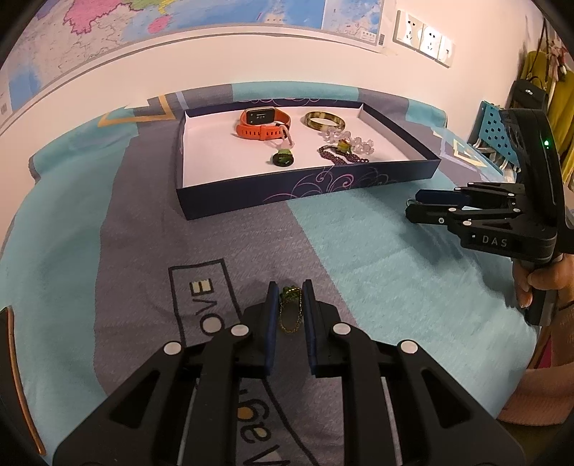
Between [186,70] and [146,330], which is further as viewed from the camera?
[186,70]

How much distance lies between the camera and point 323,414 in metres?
0.085

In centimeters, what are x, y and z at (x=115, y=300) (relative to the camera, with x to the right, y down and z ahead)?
(-11.7, 4.7, 11.0)

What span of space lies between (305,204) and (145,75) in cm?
33.6

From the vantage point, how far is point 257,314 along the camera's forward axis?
0.093 m

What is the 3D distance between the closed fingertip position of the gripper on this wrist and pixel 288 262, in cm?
2.2

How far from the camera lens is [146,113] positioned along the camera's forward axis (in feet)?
0.865

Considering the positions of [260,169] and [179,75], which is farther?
[179,75]

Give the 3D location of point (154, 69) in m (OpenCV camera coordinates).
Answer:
(-0.213, -0.259, 0.230)

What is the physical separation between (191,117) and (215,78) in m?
0.105

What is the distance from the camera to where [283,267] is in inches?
5.69

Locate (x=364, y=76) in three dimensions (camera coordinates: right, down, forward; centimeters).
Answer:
(16.2, -33.0, 36.4)

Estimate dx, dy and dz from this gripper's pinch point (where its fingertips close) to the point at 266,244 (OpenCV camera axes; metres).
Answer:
(-0.015, -0.025, 0.025)

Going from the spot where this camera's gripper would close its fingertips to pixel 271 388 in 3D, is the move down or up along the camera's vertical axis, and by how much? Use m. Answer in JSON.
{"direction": "down", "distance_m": 0.048}

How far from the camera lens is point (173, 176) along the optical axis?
0.635 feet

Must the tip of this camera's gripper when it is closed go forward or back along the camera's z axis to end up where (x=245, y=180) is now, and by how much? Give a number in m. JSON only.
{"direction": "forward", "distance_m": 0.023}

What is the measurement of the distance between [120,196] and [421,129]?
1.740 ft

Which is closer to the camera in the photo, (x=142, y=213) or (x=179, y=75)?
(x=142, y=213)

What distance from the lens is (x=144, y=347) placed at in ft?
0.313

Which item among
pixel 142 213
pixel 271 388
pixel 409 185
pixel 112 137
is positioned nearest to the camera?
pixel 271 388

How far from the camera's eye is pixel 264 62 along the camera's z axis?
11.64 inches

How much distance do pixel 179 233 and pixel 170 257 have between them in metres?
0.022

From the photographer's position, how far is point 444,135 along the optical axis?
39.5cm

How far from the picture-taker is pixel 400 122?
1.218 ft

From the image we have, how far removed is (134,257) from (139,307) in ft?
0.135

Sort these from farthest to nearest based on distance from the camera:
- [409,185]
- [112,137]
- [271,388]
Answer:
[112,137]
[409,185]
[271,388]

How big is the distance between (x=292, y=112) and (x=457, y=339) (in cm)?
34.4
